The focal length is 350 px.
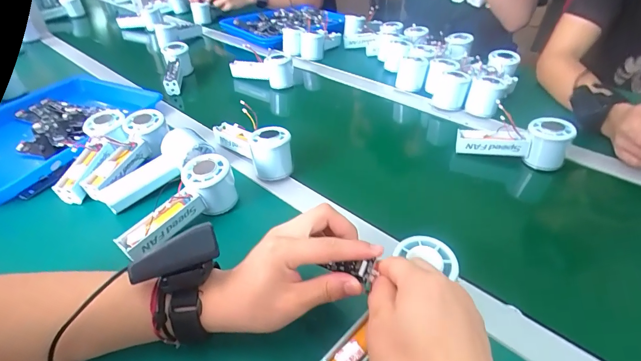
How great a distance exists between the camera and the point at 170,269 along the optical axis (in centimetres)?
28.1

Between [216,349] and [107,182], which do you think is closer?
[216,349]

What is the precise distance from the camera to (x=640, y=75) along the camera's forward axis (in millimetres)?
758

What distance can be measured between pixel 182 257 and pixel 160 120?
311 mm

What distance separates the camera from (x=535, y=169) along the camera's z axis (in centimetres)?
52.5

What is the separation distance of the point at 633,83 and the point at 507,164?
498 millimetres

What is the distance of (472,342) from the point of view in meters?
0.195

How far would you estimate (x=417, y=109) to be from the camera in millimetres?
690

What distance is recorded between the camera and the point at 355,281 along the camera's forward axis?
0.280 metres

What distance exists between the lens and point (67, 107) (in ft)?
2.124

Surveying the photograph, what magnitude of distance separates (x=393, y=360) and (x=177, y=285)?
0.599 ft

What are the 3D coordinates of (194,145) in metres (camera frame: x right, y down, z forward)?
(-0.176, -0.049, 0.487)

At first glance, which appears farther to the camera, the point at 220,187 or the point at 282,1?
the point at 282,1

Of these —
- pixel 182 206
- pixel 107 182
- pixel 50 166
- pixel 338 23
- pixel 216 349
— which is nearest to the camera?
pixel 216 349

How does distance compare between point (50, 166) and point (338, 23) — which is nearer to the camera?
point (50, 166)

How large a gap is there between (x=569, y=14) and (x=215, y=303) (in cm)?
84.0

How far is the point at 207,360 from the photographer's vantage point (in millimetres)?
304

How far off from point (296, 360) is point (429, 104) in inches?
21.68

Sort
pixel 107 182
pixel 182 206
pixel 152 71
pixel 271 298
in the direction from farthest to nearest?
pixel 152 71, pixel 107 182, pixel 182 206, pixel 271 298

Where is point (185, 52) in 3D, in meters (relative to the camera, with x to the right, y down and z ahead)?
(-0.306, -0.291, 0.789)

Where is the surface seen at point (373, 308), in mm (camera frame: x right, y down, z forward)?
(36, 85, 232)

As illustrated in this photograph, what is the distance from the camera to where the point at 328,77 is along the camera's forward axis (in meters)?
0.802

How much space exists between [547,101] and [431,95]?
30.9 centimetres
